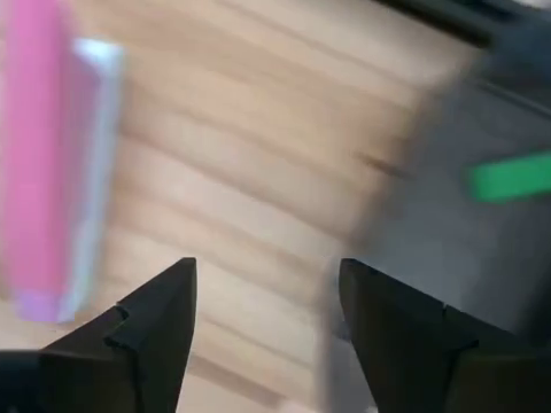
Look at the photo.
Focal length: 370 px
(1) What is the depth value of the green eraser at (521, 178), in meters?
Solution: The depth is 0.223 m.
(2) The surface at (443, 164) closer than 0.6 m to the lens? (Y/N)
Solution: Y
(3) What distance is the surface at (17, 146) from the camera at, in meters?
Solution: It's about 0.161 m away.
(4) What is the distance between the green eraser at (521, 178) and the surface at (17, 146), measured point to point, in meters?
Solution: Somewhere around 0.265 m.
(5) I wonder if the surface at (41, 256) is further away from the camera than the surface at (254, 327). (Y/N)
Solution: N
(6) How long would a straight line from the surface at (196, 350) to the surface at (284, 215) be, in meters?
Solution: About 0.111 m apart.
